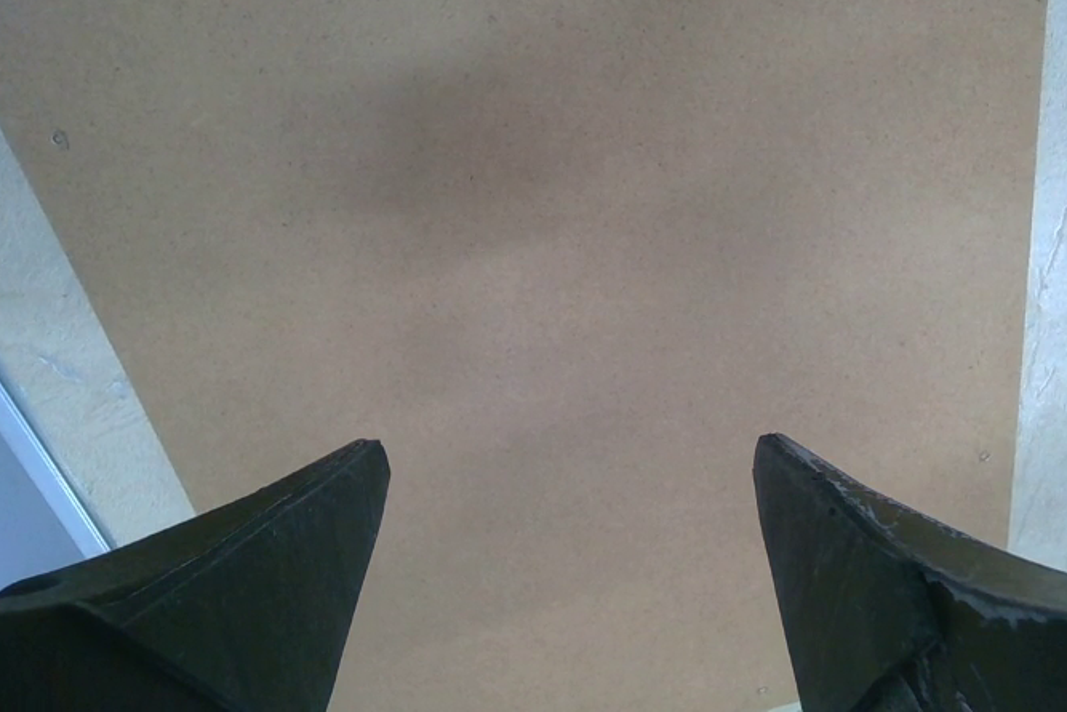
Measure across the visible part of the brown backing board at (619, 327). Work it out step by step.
True size ≈ 31.4 cm
Edges: (106, 327), (1021, 327)
Size in pixels = 1021 − 106 = 915 px
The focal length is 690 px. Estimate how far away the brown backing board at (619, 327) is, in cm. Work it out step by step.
Depth = focal length × true size / size in pixels = 690 × 31.4 / 915 = 23.7 cm
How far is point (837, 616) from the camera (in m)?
0.099
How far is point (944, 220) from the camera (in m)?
0.234
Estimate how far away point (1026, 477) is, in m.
0.283
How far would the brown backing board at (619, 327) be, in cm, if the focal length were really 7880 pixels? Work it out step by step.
Depth = focal length × true size / size in pixels = 7880 × 31.4 / 915 = 270.4 cm
